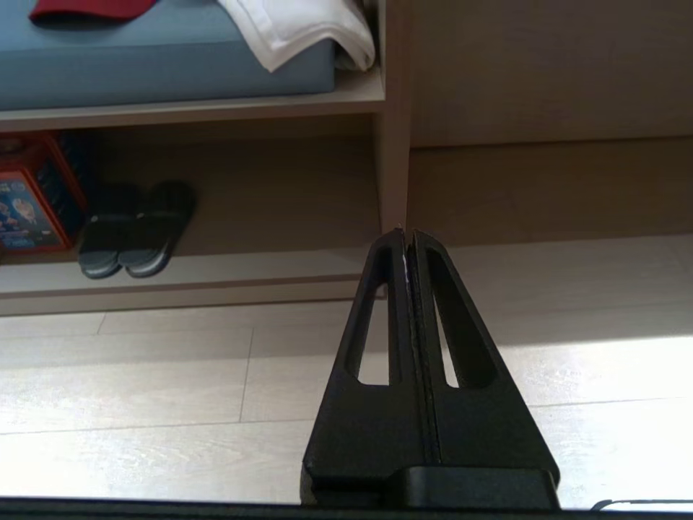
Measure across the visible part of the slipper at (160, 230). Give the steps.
Physical span: about 10.0 cm
Endpoints: (136, 219), (178, 239)
Span in pixels = sqrt((178 - 136)^2 + (239 - 219)^2) = 47 px
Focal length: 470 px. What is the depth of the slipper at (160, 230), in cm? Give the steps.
Depth = focal length * physical span / span in pixels = 470 * 10.0 / 47 = 100.0 cm
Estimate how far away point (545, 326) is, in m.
0.90
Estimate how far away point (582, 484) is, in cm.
70.1
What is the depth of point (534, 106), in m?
1.23
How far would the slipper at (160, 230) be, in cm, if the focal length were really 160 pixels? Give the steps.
Depth = focal length * physical span / span in pixels = 160 * 10.0 / 47 = 34.0 cm
